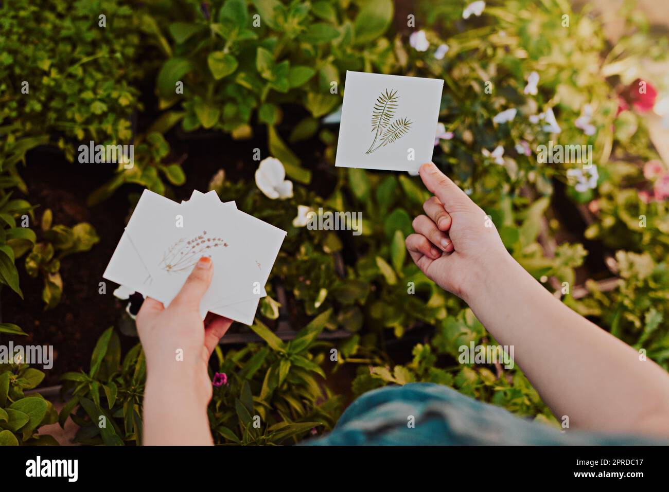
* **the card with fern drawing at (387, 121) breadth:** 11 cm
* **camera depth of the card with fern drawing at (387, 121):** 54 cm
